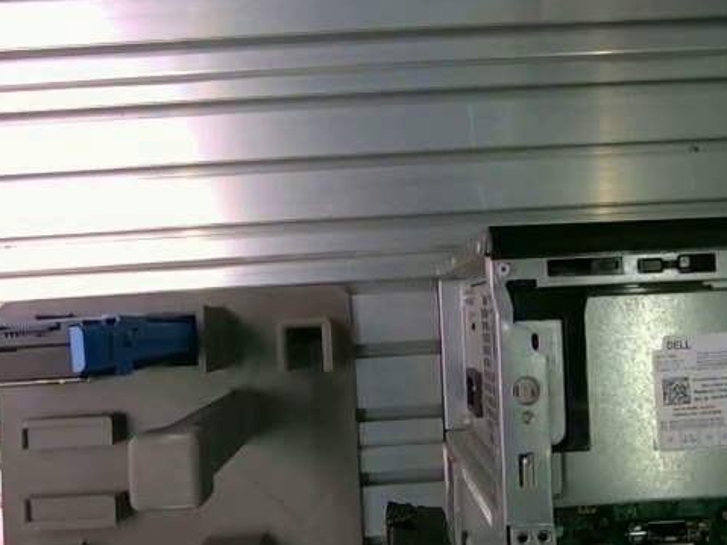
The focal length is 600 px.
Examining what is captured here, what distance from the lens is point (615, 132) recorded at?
381 mm

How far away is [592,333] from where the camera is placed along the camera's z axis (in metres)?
0.215

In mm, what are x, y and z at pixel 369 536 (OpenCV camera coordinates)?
(4, 163, 365)

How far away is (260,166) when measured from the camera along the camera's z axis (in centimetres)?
38.3

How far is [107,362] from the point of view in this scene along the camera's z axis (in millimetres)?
223

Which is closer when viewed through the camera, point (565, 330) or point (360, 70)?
point (565, 330)

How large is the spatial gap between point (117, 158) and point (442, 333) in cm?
23.1

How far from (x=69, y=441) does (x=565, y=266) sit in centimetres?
30.5

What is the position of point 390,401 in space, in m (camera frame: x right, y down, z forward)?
(0.017, 0.080, 0.371)

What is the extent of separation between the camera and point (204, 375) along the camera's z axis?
0.367m

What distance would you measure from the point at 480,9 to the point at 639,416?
0.283m

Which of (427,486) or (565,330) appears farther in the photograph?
(427,486)

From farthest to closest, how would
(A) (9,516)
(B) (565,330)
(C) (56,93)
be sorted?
(C) (56,93) → (A) (9,516) → (B) (565,330)

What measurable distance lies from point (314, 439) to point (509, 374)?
0.195 metres

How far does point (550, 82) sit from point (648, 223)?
0.206m

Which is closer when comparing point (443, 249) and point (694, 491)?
point (694, 491)

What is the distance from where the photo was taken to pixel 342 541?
1.183 ft

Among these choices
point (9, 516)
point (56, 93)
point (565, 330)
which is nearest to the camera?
point (565, 330)

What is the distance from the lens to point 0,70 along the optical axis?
1.280ft

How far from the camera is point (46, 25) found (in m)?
0.391

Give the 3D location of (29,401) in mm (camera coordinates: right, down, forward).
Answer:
(-203, 79, 367)

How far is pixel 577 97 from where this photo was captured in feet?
1.258
